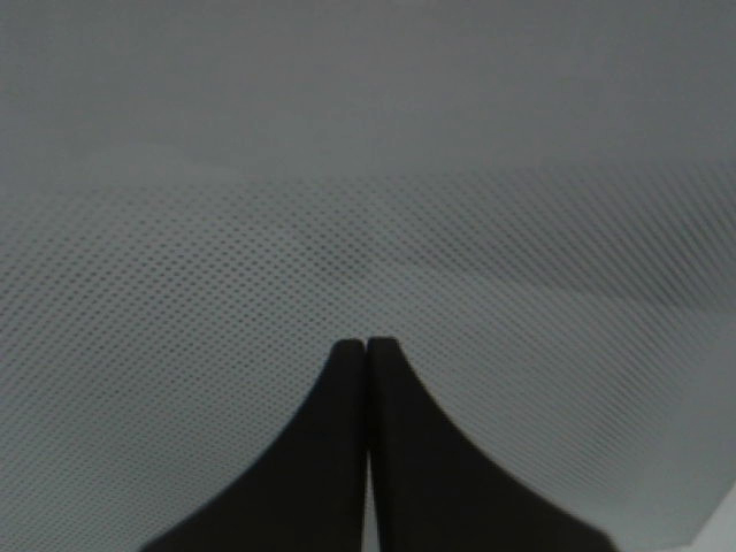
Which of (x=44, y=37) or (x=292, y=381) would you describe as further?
(x=292, y=381)

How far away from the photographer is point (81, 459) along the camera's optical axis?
22.8 centimetres

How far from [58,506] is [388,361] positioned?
20.3 cm

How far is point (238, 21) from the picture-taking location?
185mm

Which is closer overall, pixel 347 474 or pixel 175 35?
pixel 347 474

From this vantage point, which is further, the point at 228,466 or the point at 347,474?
the point at 228,466

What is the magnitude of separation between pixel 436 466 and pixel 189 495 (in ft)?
0.757

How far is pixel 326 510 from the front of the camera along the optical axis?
63 mm

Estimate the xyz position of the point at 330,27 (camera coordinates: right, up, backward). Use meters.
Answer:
(-0.012, 0.075, -0.191)

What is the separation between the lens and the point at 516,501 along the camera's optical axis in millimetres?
65

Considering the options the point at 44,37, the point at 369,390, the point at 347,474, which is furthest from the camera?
the point at 44,37

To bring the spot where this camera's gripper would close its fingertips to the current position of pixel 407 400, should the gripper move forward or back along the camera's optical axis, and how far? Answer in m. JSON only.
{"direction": "back", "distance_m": 0.030}

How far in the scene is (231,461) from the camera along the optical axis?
10.55 inches

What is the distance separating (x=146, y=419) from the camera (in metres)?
0.230

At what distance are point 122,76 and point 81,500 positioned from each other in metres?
0.174

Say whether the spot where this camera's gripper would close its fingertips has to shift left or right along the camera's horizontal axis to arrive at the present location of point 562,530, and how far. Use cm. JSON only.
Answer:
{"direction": "right", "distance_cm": 2.0}

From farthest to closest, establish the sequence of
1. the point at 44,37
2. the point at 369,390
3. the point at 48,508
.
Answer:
the point at 48,508, the point at 44,37, the point at 369,390

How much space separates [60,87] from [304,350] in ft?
0.448

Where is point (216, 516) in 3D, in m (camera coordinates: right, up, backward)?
(-0.016, -0.029, -0.063)

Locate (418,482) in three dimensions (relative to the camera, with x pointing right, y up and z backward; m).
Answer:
(0.006, -0.028, -0.069)

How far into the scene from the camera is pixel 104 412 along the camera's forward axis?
0.733 feet

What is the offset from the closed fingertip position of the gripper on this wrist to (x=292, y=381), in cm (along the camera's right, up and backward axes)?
(-3.3, -2.8, -13.7)

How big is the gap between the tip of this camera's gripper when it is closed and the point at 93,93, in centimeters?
13.5

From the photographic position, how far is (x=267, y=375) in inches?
9.81

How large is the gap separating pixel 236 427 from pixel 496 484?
0.209 meters

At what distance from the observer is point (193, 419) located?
0.242 m
